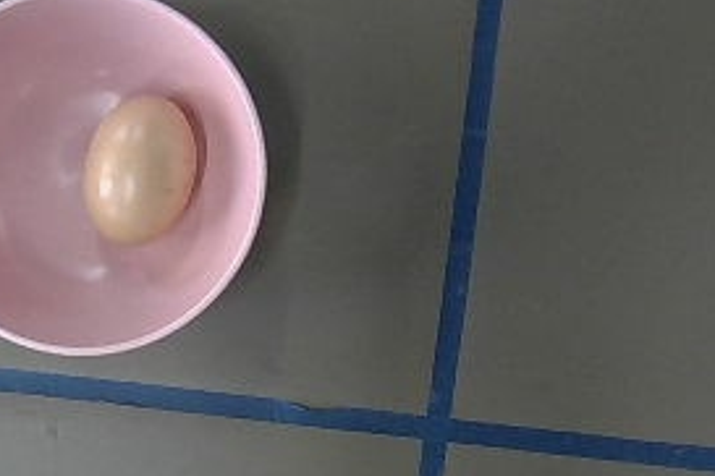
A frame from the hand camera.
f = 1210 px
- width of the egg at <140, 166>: 4.3 centimeters.
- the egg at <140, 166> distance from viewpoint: 45.4 centimeters.
